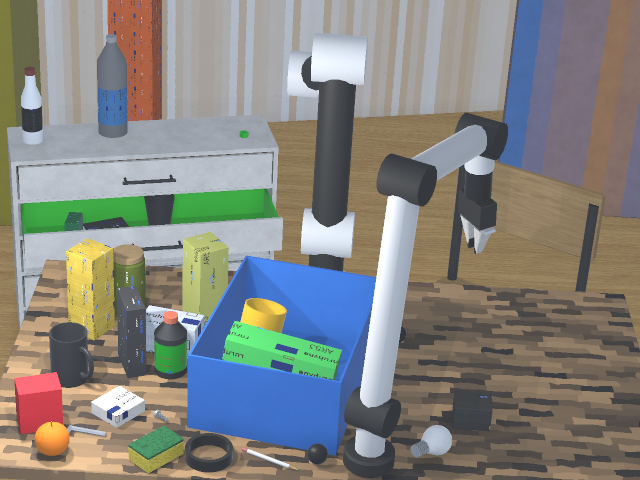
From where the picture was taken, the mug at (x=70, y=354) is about 2.99 meters away.
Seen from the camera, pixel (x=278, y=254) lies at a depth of 5.23 meters.
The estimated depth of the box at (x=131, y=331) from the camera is 3.02 meters.
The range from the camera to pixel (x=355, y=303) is 3.18 meters.
